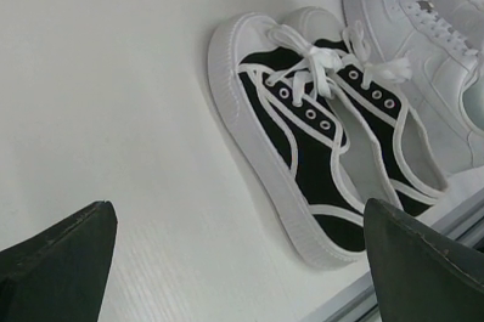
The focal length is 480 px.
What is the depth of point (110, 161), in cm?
35.9
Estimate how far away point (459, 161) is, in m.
0.509
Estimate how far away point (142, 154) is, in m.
0.375
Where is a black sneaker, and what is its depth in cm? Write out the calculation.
Pixel: (270, 84)
Edge pixels: (248, 14), (357, 259)
Span in pixels = sqrt((357 - 248)^2 + (259 - 14)^2) = 268 px
Real span ≈ 23.7 cm
Depth = focal length * real span / span in pixels = 480 * 23.7 / 268 = 42.4 cm
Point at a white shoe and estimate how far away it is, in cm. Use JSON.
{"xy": [405, 28], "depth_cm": 54.2}
